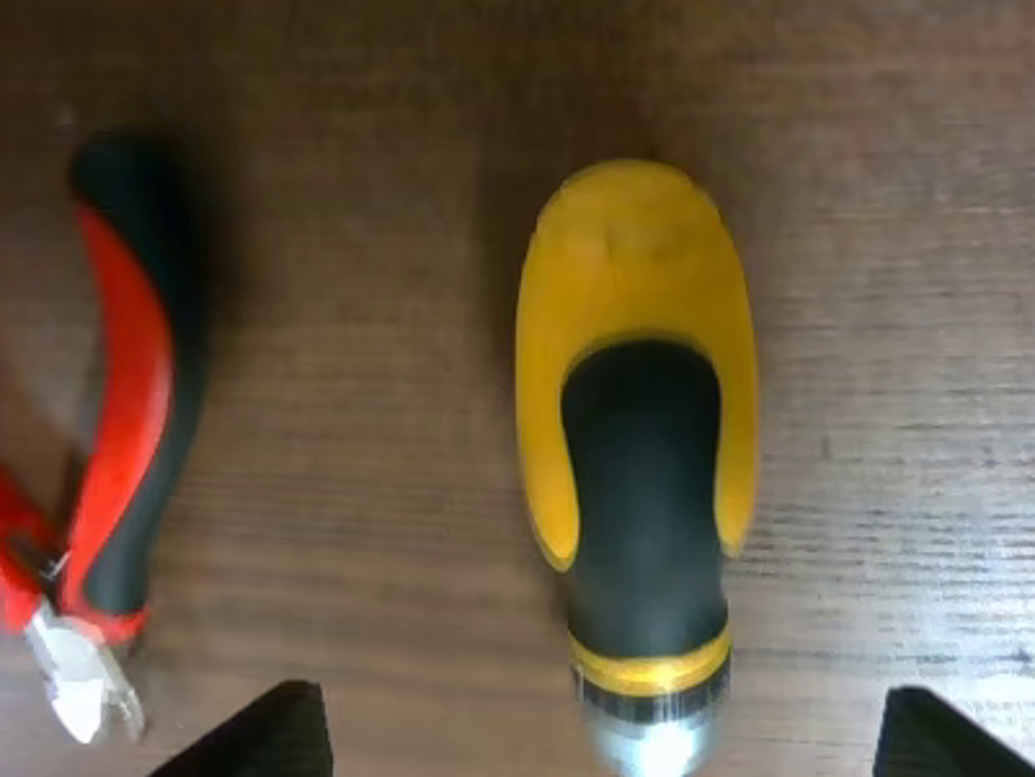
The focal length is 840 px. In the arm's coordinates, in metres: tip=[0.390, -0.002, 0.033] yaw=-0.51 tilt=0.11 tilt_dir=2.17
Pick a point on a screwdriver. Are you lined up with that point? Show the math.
Screwdriver: at (636, 318)
Going straight down, the gripper lands at: (613, 635)
Error right in the image: about 0.003 m
Error up in the image: about 0.044 m
Image right, in the arm's axes = (cos(yaw), sin(yaw)) = (cos(-0.51), sin(-0.51)) = (0.873, -0.488)
Image up, in the arm's axes = (-sin(yaw), cos(yaw)) = (0.488, 0.873)
Move = error right * image right + error up * image up = 0.003 * (0.873, -0.488) + 0.044 * (0.488, 0.873) = (0.024, 0.037) m
Goal = tip + move = (0.390, -0.002) + (0.024, 0.037) = (0.414, 0.035) m
Length of the move = sqrt(0.024^2 + 0.037^2) = 0.044 m
Lined up (within 0.02 m)? 0.044 >= 0.02, so no
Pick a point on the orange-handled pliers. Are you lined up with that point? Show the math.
Orange-handled pliers: at (68, 595)
Going straight down, the gripper lands at: (613, 635)
Error right in the image: about -0.093 m
Error up in the image: about -0.011 m (measured in the arm's xy plane; from this camera angle, the point appears above the landing spot)
Image right, in the arm's axes = (cos(yaw), sin(yaw)) = (cos(-0.51), sin(-0.51)) = (0.873, -0.488)
Image up, in the arm's axes = (-sin(yaw), cos(yaw)) = (0.488, 0.873)
Move = error right * image right + error up * image up = -0.093 * (0.873, -0.488) + (-0.011) * (0.488, 0.873) = (-0.087, 0.036) m
Goal = tip + move = (0.390, -0.002) + (-0.087, 0.036) = (0.303, 0.034) m
Length of the move = sqrt((-0.087)^2 + 0.036^2) = 0.094 m
Lined up (within 0.02 m)? 0.094 >= 0.02, so no
